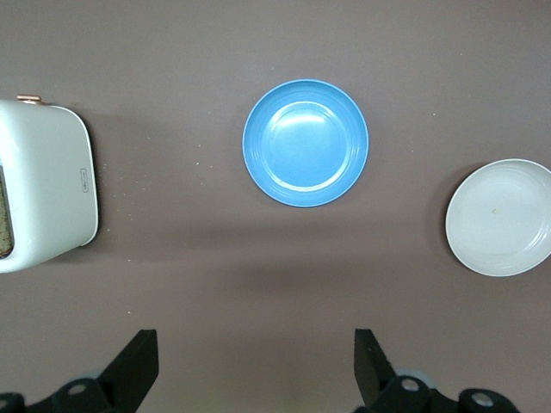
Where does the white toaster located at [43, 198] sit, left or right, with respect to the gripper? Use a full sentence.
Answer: To bring the tool in line with the white toaster located at [43, 198], nudge it left.
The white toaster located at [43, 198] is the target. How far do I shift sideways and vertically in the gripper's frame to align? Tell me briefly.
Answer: Shift 299 millimeters left and 54 millimeters up.
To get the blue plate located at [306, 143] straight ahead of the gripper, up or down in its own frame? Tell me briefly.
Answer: It's up.
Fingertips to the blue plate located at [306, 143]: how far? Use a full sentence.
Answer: The distance separating the blue plate located at [306, 143] from the fingertips is 418 millimeters.
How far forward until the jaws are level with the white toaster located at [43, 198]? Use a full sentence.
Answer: The forward offset of the white toaster located at [43, 198] from the gripper's fingertips along the gripper's pointing direction is 276 millimeters.
